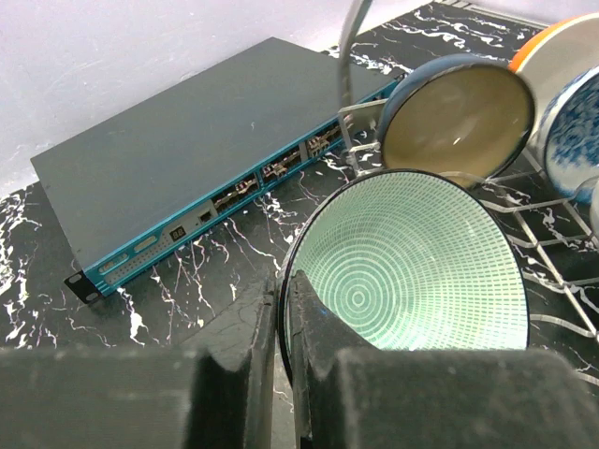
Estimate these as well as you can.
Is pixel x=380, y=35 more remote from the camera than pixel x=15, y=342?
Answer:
Yes.
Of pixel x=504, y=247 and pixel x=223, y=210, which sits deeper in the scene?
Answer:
Pixel x=223, y=210.
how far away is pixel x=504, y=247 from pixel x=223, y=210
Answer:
13.3 in.
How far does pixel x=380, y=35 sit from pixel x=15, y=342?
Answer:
28.5 in.
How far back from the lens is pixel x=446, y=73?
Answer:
11.9 in.
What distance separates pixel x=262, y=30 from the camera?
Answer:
27.4 in.
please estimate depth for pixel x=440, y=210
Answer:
6.8 in.
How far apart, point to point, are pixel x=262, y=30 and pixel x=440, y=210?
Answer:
24.8 in.
